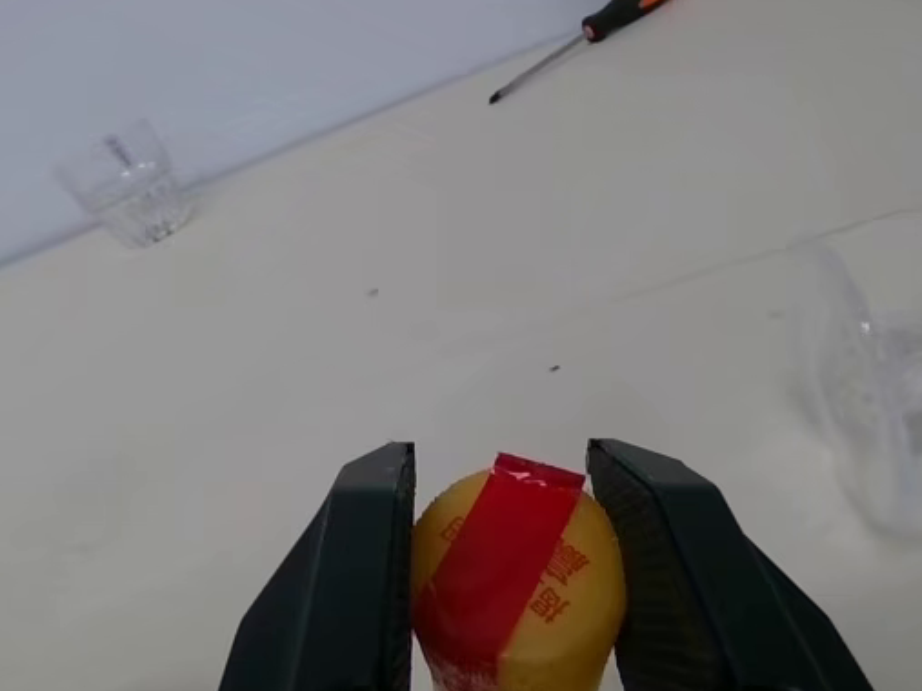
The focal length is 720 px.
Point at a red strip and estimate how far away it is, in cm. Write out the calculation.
Location: (470, 604)
Endpoints: (436, 684), (538, 462)
Size in the image = sqrt((538 - 436)**2 + (684 - 462)**2) = 244 px
Physical size ~ 2.8 cm
Distance = focal length * physical size / size in the image = 720 * 2.8 / 244 = 8.3 cm
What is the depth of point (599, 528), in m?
0.081
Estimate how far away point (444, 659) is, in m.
0.078
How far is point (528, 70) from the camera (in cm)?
50.2
